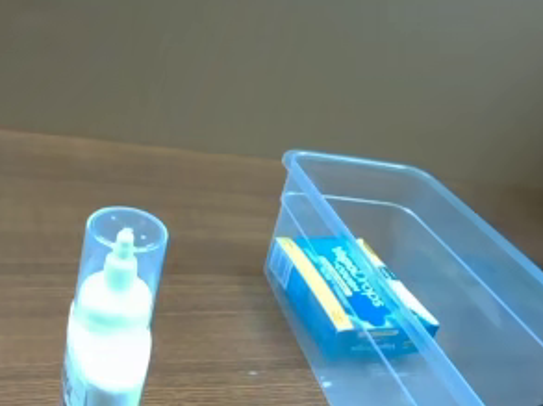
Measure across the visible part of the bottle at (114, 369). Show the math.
Actual size ≈ 3.0 cm
Opposite edges: (64, 362), (145, 374)
Size in the image = √((145 - 64)² + (374 - 362)²) = 82 px
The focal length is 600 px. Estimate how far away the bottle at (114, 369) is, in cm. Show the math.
Distance from the camera = focal length × actual size / size in the image = 600 × 3.0 / 82 = 22.0 cm
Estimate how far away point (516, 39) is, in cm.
69.5
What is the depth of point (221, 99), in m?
0.630
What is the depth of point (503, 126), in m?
0.766
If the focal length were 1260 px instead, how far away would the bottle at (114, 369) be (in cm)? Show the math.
Distance from the camera = focal length × actual size / size in the image = 1260 × 3.0 / 82 = 46.1 cm
